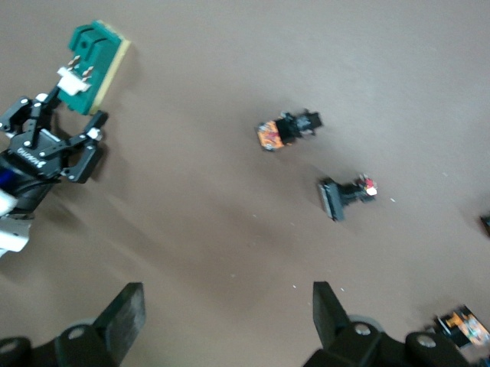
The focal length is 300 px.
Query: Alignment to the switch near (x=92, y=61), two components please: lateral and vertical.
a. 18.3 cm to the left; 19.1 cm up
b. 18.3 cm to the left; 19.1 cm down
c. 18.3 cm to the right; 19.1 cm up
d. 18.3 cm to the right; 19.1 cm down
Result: a
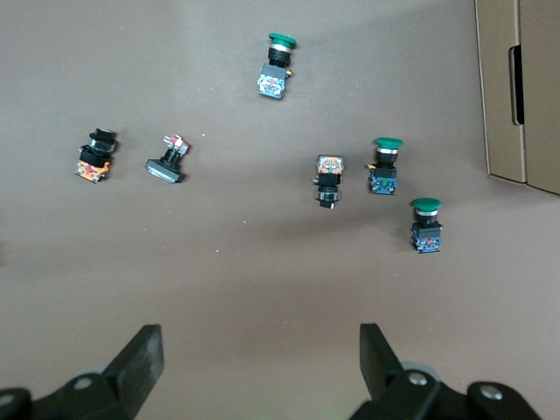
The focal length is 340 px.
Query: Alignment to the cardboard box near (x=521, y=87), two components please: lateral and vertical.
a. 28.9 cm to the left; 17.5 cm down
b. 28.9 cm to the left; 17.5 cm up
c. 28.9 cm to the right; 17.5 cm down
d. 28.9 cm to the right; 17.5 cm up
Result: d
